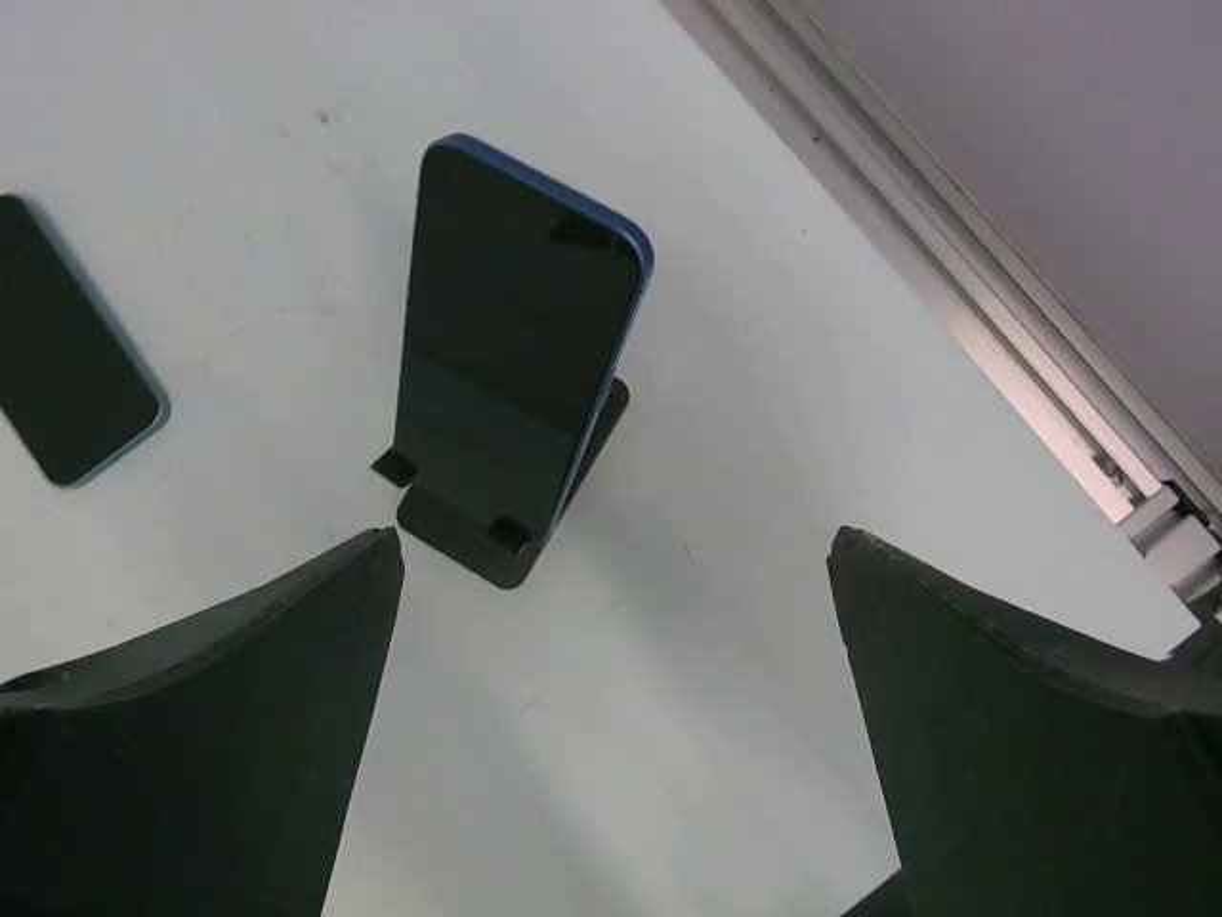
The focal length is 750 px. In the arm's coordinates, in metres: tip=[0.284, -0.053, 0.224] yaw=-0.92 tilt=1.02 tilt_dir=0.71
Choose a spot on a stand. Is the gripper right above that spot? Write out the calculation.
Stand: at (499, 539)
Spot straight below the gripper: (656, 557)
Gap right in the picture: about -0.060 m
Gap up in the picture: about 0.007 m
Picture right, in the arm's axes = (cos(yaw), sin(yaw)) = (cos(-0.92), sin(-0.92)) = (0.606, -0.796)
Picture up, in the arm's axes = (-sin(yaw), cos(yaw)) = (0.796, 0.606)
Move = gap right * picture right + gap up * picture up = -0.060 * (0.606, -0.796) + 0.007 * (0.796, 0.606) = (-0.031, 0.052) m
New position = tip + move = (0.284, -0.053) + (-0.031, 0.052) = (0.253, -0.001) m
Distance to move = sqrt((-0.031)^2 + 0.052^2) = 0.061 m
Lined up (within 0.02 m)? 0.061 >= 0.02, so no
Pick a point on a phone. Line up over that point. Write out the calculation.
Phone: at (527, 281)
Spot straight below the gripper: (656, 557)
Gap right in the picture: about -0.029 m
Gap up in the picture: about 0.076 m
Picture right, in the arm's axes = (cos(yaw), sin(yaw)) = (cos(-0.92), sin(-0.92)) = (0.606, -0.796)
Picture up, in the arm's axes = (-sin(yaw), cos(yaw)) = (0.796, 0.606)
Move = gap right * picture right + gap up * picture up = -0.029 * (0.606, -0.796) + 0.076 * (0.796, 0.606) = (0.043, 0.069) m
New position = tip + move = (0.284, -0.053) + (0.043, 0.069) = (0.327, 0.016) m
Distance to move = sqrt(0.043^2 + 0.069^2) = 0.081 m
Already lined up (within 0.02 m)? 0.081 >= 0.02, so no
